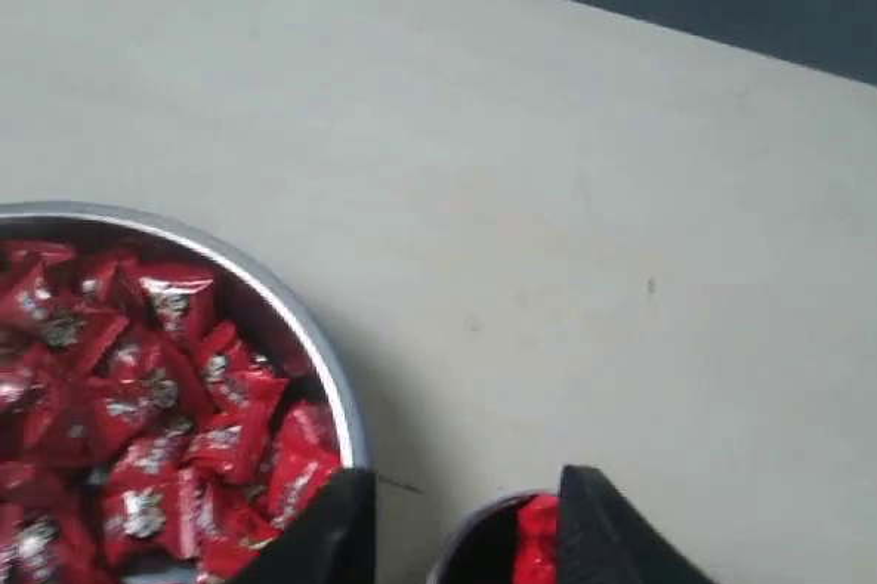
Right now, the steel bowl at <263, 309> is 0.166 metres from the gripper tips.
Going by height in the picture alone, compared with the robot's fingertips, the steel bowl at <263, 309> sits higher.
